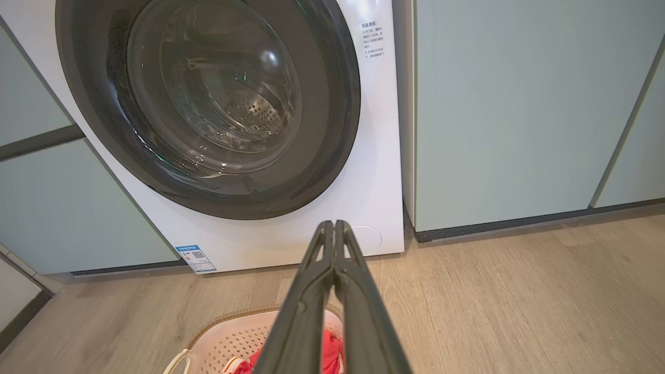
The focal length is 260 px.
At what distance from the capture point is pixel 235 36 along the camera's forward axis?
41.2 centimetres

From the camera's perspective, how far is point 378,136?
0.48m

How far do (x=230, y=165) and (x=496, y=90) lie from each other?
52.6cm

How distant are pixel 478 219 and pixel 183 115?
2.272ft

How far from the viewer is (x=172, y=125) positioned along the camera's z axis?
0.50m

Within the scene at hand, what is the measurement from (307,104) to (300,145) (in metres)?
0.08

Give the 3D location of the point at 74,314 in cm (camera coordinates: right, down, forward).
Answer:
(-80.3, 40.7, 76.0)

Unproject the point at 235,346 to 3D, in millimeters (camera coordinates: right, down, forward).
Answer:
(-182, 308, 478)

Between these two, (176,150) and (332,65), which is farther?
(176,150)

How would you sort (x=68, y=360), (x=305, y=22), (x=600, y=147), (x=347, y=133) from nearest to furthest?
(x=305, y=22), (x=347, y=133), (x=600, y=147), (x=68, y=360)

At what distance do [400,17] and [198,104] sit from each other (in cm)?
38.7

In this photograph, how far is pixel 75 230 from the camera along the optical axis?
672 millimetres

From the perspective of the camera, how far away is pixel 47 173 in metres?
0.56

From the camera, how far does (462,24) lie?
0.40m

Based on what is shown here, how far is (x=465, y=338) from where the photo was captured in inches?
19.52

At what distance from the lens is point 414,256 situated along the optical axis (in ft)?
2.23

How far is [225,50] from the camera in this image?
427mm

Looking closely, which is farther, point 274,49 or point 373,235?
point 373,235

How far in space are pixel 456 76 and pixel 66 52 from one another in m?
0.64

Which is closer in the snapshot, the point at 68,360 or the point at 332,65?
the point at 332,65

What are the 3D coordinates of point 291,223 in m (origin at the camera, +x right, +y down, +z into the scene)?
(-0.093, 0.093, 0.609)

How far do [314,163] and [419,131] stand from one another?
8.32 inches

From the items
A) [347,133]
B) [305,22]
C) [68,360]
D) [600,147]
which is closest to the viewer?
[305,22]
